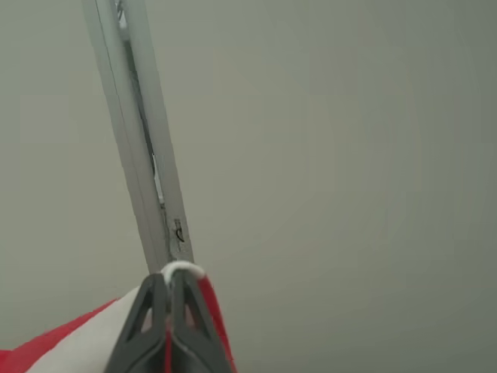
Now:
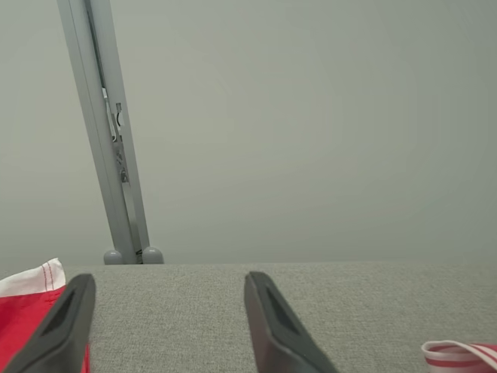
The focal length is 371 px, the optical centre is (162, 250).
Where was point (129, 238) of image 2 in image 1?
hidden
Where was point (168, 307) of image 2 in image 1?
out of view
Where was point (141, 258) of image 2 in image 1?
out of view
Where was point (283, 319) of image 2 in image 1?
on the gripper
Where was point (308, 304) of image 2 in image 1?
out of view
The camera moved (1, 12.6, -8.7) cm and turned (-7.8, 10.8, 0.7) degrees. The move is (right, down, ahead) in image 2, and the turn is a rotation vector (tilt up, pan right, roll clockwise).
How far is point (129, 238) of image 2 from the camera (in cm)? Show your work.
Same point in image 1: hidden, so can't triangulate
Estimated depth ≈ 71.6 cm
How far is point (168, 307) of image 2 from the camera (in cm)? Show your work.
Same point in image 1: out of view, so can't triangulate
Estimated depth ≈ 31.7 cm
